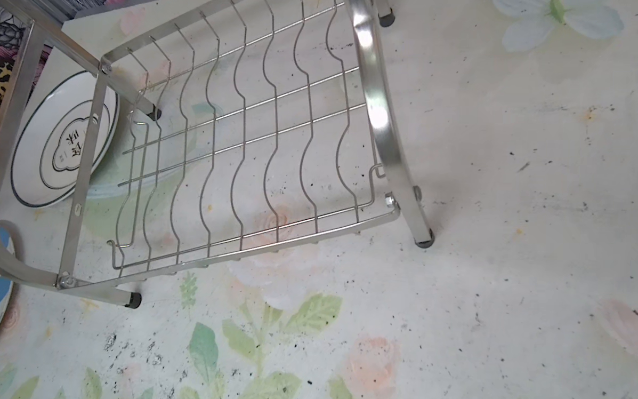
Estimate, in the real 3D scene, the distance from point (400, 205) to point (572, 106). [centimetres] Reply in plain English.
Point (572, 106) lies at a distance from point (400, 205) of about 17.7 cm.
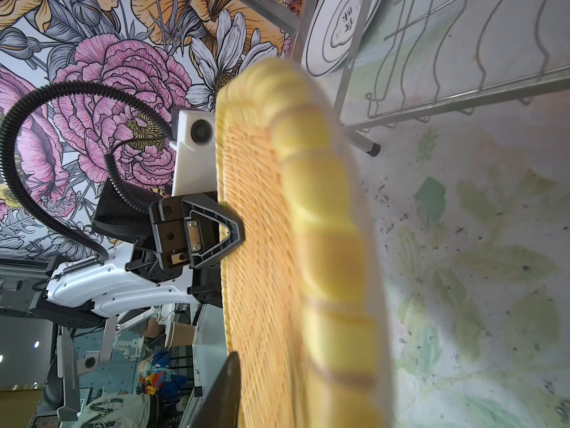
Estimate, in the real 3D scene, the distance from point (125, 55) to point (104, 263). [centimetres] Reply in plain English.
Point (104, 263) lies at a distance from point (125, 55) of about 44.1 cm.
